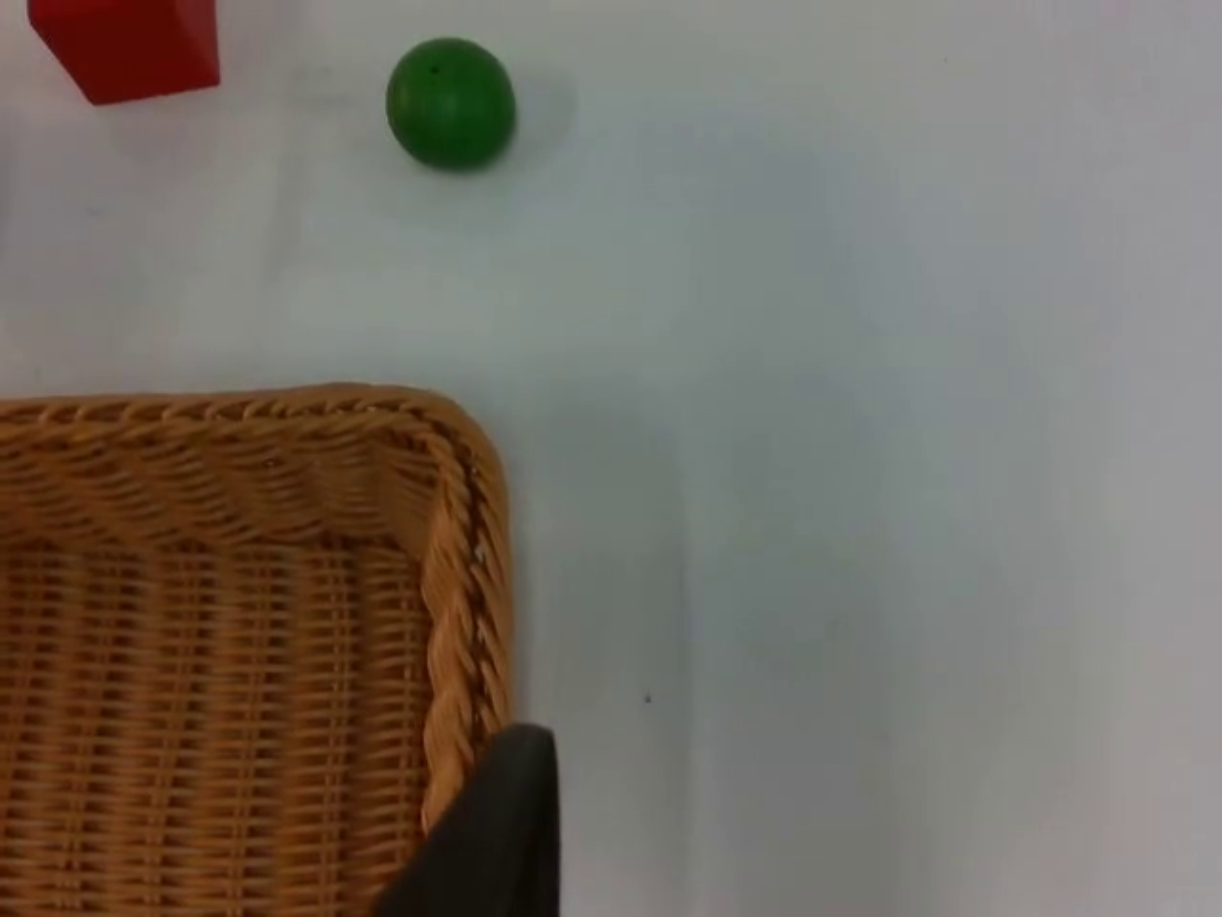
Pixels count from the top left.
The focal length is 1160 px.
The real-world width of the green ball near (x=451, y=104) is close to 4.4 cm.
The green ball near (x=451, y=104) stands 3.9 cm high.
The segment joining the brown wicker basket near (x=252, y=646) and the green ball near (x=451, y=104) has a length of 19.3 cm.
